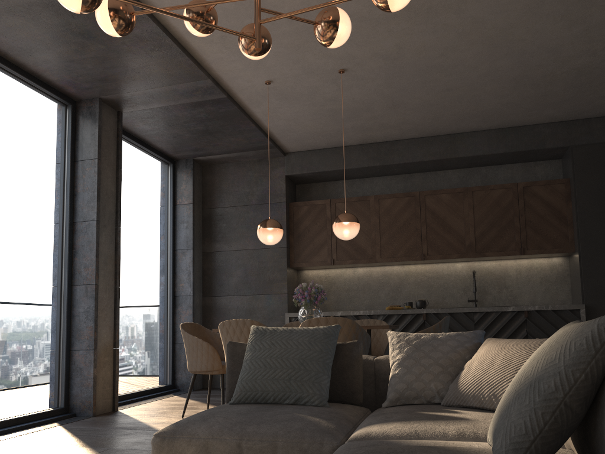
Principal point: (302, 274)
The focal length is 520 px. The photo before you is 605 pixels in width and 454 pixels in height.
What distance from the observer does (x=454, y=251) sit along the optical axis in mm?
6298

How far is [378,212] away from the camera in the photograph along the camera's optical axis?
6.59 metres

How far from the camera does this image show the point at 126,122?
5.62 metres

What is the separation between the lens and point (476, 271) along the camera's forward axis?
654 cm

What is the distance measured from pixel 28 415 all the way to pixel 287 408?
2.92 m

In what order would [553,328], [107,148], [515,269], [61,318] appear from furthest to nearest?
1. [515,269]
2. [553,328]
3. [107,148]
4. [61,318]

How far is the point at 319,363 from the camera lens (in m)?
2.65

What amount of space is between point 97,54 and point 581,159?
5089 millimetres

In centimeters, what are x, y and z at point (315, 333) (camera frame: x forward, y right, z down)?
(278, 7, 31)

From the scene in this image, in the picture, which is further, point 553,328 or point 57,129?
point 553,328

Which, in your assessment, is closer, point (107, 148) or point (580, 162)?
point (107, 148)

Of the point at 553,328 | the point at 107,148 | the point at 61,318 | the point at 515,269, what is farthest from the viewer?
the point at 515,269

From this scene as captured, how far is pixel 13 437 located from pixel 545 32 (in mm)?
5137

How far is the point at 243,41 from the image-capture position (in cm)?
289

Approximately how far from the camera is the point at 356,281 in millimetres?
6935

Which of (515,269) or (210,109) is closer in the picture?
(210,109)

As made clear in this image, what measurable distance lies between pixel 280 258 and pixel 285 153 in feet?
4.57

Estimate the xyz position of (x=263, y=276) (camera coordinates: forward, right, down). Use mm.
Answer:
(6778, -503, 19)

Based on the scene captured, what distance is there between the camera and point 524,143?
6058mm

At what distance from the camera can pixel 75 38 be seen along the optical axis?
4009mm

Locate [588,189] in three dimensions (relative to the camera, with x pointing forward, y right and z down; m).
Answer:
(5.81, 3.18, -0.95)

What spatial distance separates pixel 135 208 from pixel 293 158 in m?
2.12

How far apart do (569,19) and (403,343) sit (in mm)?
3013
